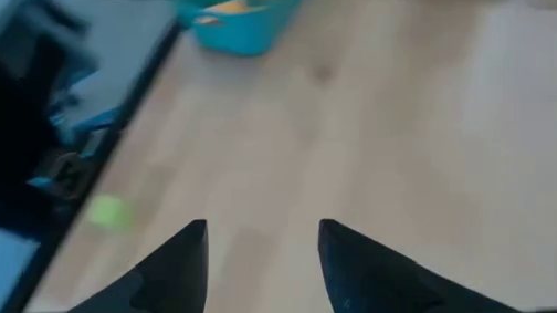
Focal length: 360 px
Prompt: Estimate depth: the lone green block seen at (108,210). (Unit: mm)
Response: 378mm

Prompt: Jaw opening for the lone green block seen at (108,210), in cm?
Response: 4.3cm

